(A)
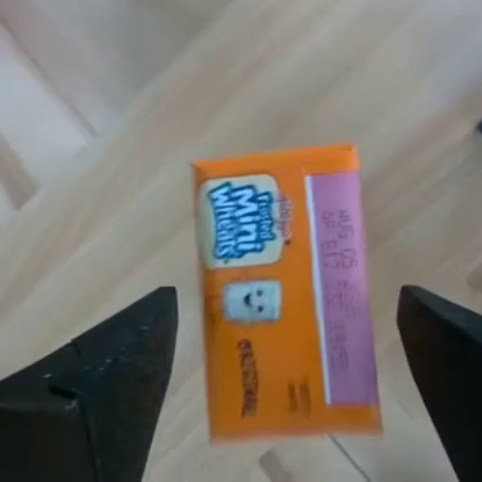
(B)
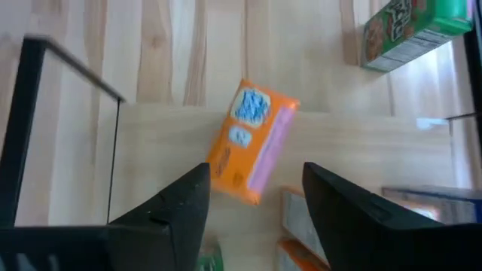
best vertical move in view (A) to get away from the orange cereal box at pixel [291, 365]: up
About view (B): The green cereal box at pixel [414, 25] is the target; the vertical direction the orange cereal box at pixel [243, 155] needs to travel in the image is up.
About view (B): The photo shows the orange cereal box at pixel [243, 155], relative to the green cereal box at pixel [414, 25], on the left.
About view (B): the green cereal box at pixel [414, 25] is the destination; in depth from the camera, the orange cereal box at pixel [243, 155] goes farther
